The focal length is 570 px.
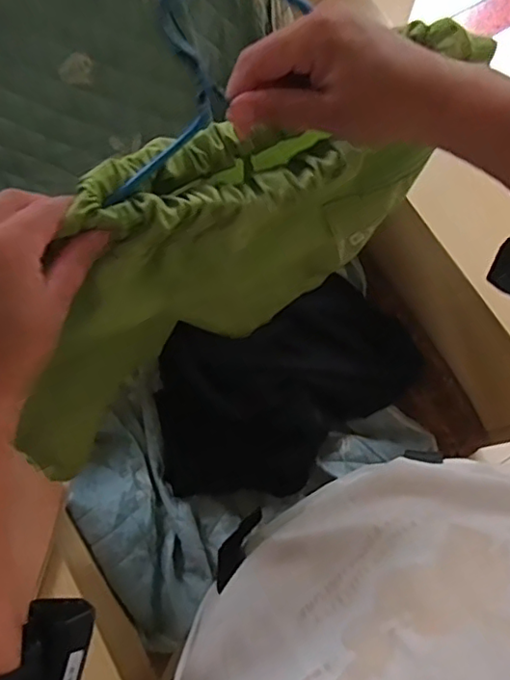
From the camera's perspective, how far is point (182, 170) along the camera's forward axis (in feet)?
1.067

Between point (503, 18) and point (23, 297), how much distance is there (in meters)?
1.603

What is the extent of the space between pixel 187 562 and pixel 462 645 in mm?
620

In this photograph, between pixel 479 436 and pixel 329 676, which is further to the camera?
pixel 479 436

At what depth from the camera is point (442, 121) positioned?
0.918 ft

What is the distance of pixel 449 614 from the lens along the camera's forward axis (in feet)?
0.754

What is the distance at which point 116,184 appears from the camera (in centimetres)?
30.6

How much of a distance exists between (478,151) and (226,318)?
0.393 metres

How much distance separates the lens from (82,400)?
570 mm

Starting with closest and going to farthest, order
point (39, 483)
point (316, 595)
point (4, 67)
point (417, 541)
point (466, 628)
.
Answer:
point (466, 628) → point (417, 541) → point (316, 595) → point (39, 483) → point (4, 67)

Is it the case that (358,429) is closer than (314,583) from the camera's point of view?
No

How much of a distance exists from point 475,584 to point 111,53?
2.416 ft

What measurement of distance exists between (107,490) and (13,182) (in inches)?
17.08

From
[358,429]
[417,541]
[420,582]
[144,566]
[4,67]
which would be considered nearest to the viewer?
[420,582]

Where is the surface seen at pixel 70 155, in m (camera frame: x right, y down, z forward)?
(-0.253, -0.254, 0.782)

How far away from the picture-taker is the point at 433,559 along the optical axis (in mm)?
264

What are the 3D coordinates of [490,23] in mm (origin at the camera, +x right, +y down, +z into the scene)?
(594, -801, 1444)

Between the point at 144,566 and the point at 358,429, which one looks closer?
the point at 144,566

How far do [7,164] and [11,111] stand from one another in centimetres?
6.8

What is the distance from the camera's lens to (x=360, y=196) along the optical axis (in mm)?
505

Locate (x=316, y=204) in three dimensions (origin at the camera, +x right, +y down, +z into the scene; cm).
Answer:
(5.4, -11.8, 49.8)

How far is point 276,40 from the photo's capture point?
270mm

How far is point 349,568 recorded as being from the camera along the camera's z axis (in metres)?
0.312
